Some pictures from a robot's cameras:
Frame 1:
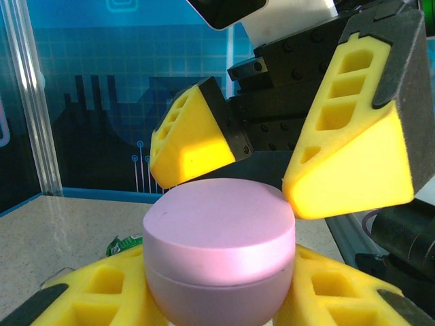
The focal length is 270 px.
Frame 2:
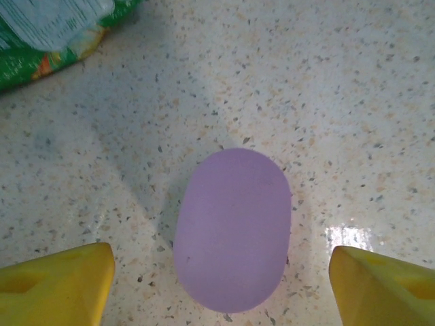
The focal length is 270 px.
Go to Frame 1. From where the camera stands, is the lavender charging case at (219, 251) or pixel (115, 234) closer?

the lavender charging case at (219, 251)

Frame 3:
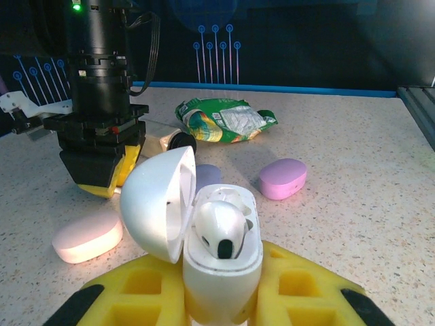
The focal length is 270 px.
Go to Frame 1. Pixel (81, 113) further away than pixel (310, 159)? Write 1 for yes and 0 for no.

1

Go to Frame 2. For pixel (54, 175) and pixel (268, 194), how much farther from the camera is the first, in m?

around 0.033 m

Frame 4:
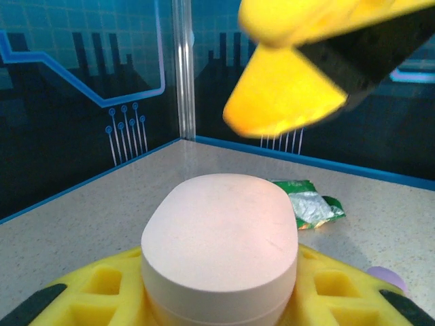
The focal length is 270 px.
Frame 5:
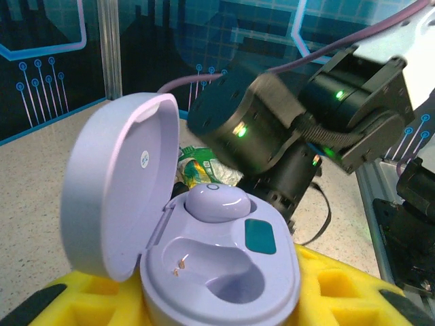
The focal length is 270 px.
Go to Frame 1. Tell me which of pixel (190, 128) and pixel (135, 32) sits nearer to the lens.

pixel (190, 128)

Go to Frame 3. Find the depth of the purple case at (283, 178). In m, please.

around 0.283 m

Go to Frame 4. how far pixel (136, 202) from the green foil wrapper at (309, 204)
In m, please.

around 0.309 m

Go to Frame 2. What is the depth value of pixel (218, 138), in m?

around 0.135 m

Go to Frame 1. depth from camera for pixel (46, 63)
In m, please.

around 0.652 m

